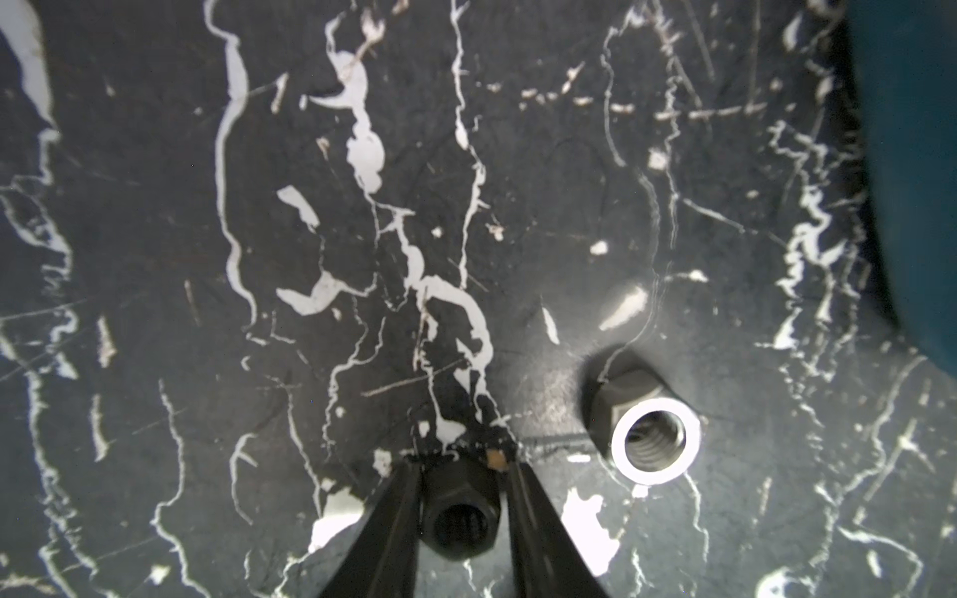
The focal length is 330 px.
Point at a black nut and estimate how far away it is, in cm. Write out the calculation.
Pixel: (460, 497)
Edges: (422, 506), (500, 511)
Apparent span = √((500 − 422)² + (511 − 506)²) = 78 px
Physical span ≈ 2.0 cm
Depth = focal length × physical span ÷ apparent span = 330 × 2.0 ÷ 78 = 8.5 cm
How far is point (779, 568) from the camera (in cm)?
10.9
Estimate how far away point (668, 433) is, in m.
0.088
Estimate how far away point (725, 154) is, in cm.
8.1
